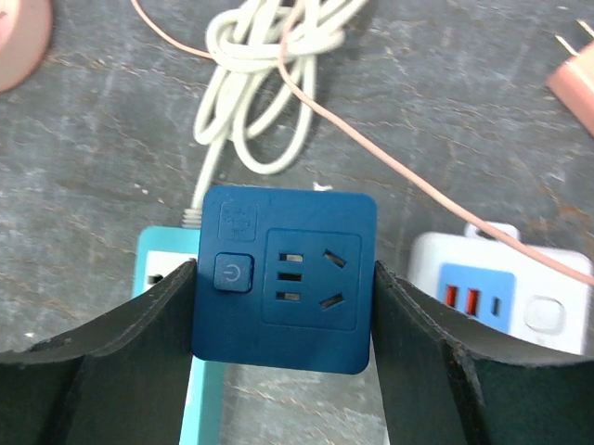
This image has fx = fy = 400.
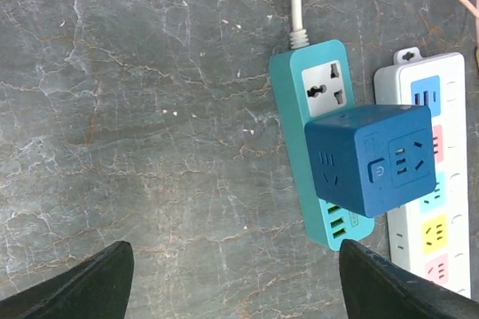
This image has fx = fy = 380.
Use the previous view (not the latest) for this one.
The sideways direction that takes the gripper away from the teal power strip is right.
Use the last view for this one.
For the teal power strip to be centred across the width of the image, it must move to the left.
